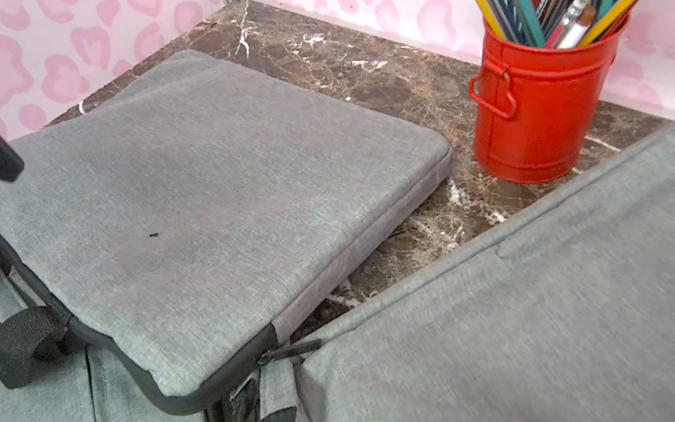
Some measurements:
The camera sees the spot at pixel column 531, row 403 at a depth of 20 centimeters.
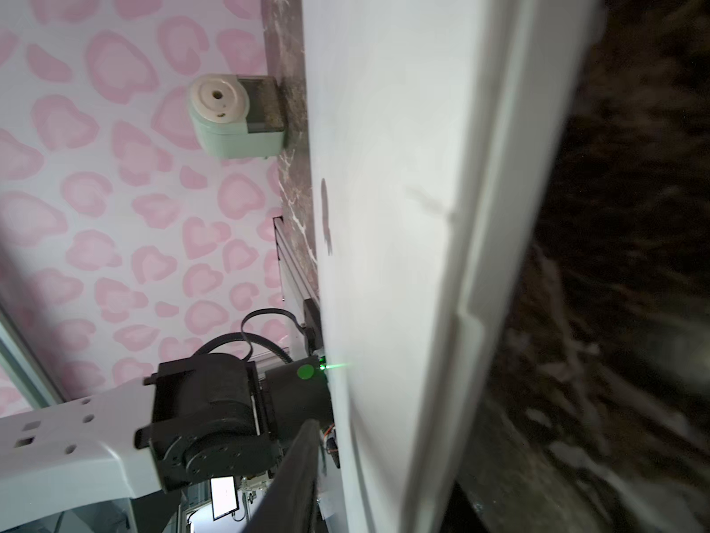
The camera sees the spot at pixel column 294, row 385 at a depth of 27 centimeters.
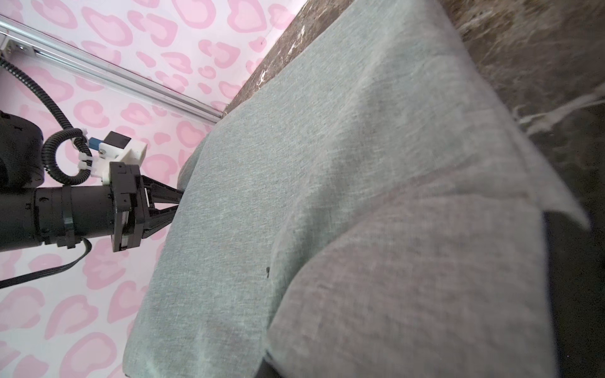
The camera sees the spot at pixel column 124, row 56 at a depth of 45 centimeters.
